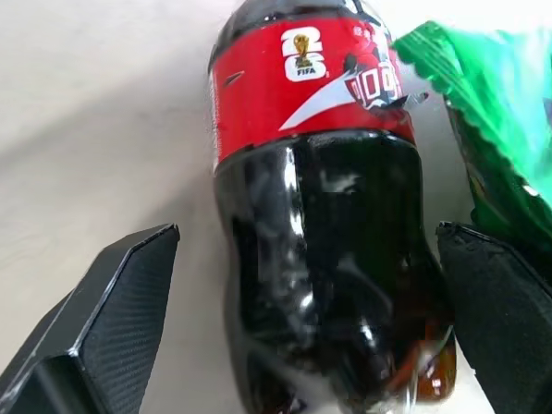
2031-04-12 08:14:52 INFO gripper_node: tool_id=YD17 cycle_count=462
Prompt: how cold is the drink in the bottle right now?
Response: Can't tell the drink's temperature from a photo.

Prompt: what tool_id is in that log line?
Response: YD17

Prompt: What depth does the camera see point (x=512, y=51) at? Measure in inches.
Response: around 3.3 inches

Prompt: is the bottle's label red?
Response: Yes, it's red.

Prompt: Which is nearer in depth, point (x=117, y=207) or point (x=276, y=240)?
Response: point (x=276, y=240)

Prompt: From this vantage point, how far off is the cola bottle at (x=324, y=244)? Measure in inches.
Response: around 3.0 inches

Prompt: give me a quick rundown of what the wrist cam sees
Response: A plastic bottle of dark liquid with a red FIFA-branded label lies on a pale surface, between two black gripper fingers. A shiny green packet with a jagged edge sits at the upper right, partly out of frame.

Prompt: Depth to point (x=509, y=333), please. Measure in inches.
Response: around 2.7 inches

